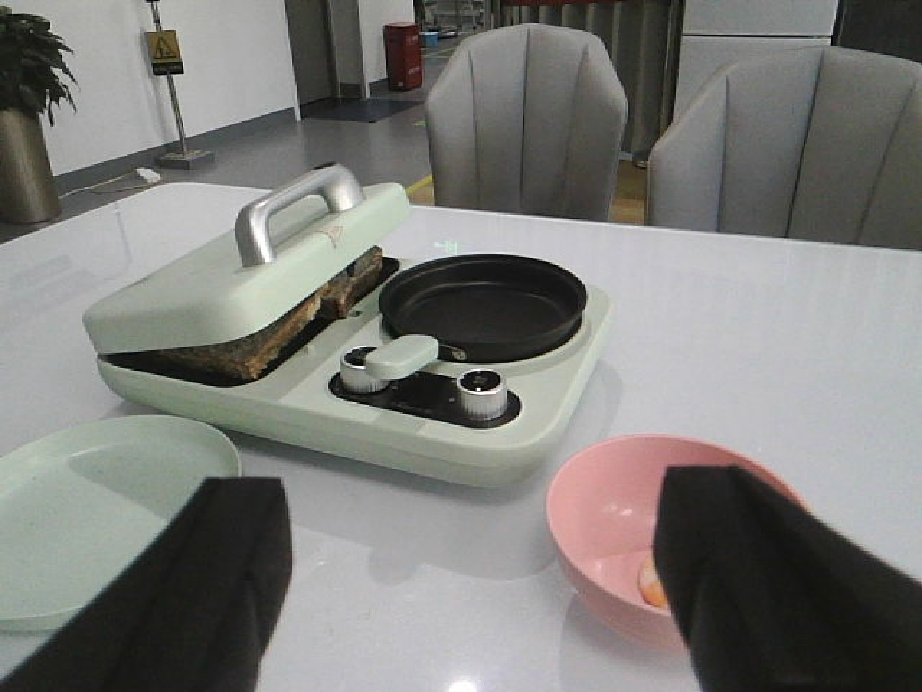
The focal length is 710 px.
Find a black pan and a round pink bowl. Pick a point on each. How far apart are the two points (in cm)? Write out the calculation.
Black pan: at (491, 309), depth ≈ 58.2 cm
Round pink bowl: at (602, 493), depth ≈ 40.7 cm
Difference across the image ≈ 12.4 cm
Depth difference = 58.2 - 40.7 = 17.5 cm
Straight-line distance = sqrt(difference across the image^2 + depth difference^2) = sqrt(12.4^2 + 17.5^2) = 21.4 cm
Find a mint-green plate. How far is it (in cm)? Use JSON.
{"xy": [91, 490], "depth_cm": 47.6}
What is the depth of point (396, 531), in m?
0.44
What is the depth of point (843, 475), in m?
0.47
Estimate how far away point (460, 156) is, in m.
1.79
